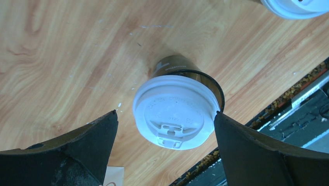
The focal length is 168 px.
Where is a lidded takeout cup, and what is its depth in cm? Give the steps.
Position in the image: (174, 116)
Edges: (152, 142), (202, 72)
Size in pixels = sqrt((202 - 152)**2 + (142 - 72)**2) = 86 px
Real size ~ 9.2 cm
Depth = focal length * real size / size in pixels = 168 * 9.2 / 86 = 18.0 cm
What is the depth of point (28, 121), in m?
0.282
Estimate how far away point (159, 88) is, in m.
0.150
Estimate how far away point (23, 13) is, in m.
0.202
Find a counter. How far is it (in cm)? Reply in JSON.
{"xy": [58, 58], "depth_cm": 23.2}
